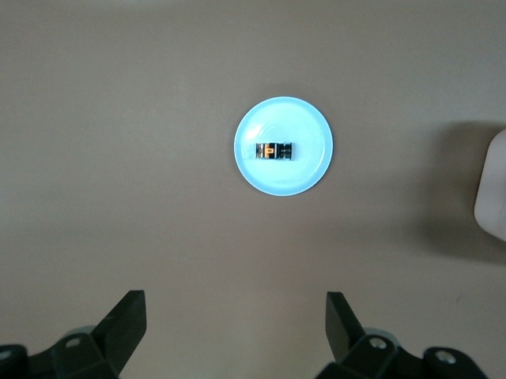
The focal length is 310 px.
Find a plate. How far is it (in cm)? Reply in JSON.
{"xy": [282, 118], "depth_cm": 58.3}
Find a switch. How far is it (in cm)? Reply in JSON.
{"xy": [274, 149], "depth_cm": 56.2}
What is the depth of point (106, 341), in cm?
11.4
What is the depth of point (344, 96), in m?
0.570
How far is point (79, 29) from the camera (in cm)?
61.3
